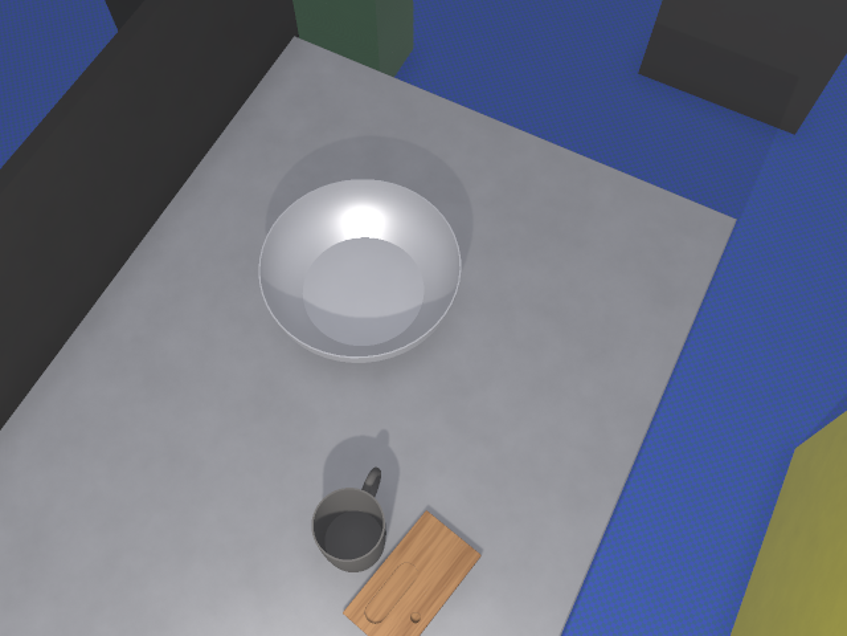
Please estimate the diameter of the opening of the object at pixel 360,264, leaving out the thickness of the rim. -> 25 centimeters.
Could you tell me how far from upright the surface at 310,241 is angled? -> 47°.
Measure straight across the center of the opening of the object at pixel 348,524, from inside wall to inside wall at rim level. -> 8 centimeters.
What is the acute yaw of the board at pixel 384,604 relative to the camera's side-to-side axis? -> 51°.
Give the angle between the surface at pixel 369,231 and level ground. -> 37°.
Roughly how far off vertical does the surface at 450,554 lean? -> 90°.
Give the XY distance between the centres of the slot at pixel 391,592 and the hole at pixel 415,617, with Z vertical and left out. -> 4 centimeters.
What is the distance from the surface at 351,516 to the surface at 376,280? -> 32 centimeters.
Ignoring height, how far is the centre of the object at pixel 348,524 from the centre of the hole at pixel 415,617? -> 11 centimeters.
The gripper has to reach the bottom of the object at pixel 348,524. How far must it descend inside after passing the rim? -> 9 centimeters.
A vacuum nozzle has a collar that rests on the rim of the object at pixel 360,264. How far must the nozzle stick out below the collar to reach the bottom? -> 7 centimeters.
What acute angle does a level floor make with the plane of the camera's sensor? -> 25°.
